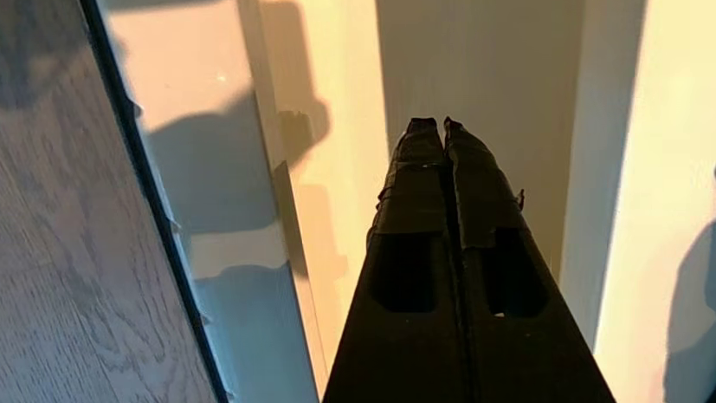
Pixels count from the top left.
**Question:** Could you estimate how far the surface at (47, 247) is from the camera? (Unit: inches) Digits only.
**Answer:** 20.9

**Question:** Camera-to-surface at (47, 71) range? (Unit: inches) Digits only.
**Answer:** 18.0

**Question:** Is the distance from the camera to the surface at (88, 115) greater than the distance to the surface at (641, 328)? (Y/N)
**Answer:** Y

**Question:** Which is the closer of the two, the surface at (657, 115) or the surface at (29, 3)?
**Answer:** surface at (657, 115)

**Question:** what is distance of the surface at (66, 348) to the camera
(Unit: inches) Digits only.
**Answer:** 23.2

